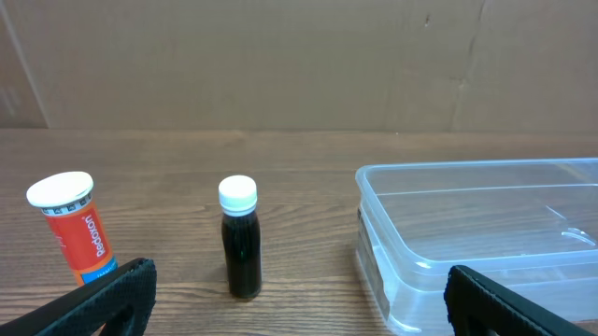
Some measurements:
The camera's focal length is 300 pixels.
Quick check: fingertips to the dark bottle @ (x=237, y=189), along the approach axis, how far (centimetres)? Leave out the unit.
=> 13.3
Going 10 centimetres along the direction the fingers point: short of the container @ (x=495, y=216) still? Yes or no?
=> Yes
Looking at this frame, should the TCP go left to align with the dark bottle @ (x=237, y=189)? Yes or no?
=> Yes
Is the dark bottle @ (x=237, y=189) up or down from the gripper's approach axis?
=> down
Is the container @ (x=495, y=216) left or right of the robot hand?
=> right
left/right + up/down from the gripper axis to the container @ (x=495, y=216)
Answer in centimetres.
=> 23.4 right / 13.7 down
